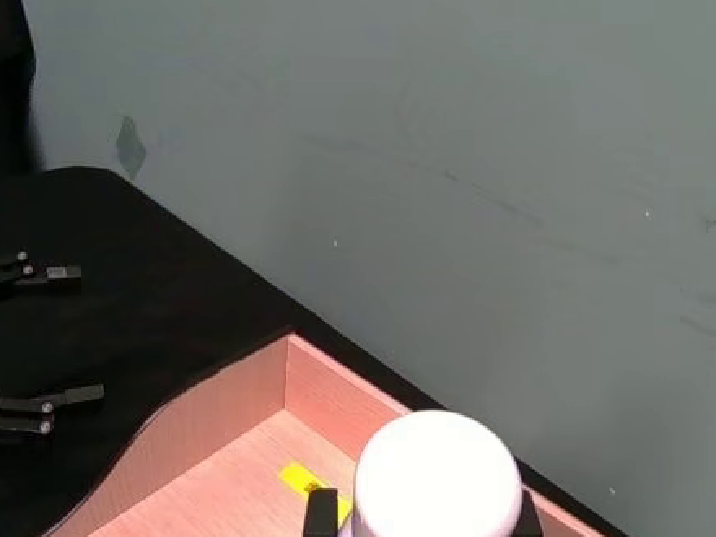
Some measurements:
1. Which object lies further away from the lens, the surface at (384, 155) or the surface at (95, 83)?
the surface at (95, 83)
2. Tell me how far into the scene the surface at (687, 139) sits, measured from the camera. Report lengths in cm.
about 33.1 cm
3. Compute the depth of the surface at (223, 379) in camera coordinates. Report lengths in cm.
about 32.2 cm
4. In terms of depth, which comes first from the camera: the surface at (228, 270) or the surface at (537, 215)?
the surface at (537, 215)
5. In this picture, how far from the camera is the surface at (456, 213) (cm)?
about 45.5 cm
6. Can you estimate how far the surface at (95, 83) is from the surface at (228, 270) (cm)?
about 30.9 cm
